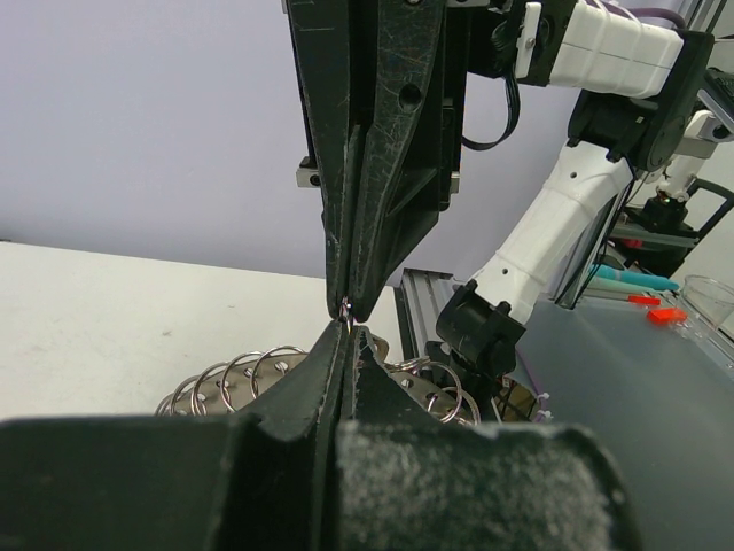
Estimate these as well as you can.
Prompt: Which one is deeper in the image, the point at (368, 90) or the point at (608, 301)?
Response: The point at (608, 301) is more distant.

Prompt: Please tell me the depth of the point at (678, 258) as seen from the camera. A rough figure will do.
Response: That's 57 inches.

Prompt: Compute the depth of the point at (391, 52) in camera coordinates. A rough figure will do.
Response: The depth is 6 inches.

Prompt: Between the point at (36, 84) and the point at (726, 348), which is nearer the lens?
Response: I'd say the point at (36, 84).

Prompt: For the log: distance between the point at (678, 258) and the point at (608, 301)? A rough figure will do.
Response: Straight line: 32 inches.

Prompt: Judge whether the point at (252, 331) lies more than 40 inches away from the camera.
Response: No

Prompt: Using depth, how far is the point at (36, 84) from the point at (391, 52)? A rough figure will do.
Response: They're about 28 inches apart.

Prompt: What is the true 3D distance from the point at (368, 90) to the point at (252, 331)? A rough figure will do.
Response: About 20 inches apart.

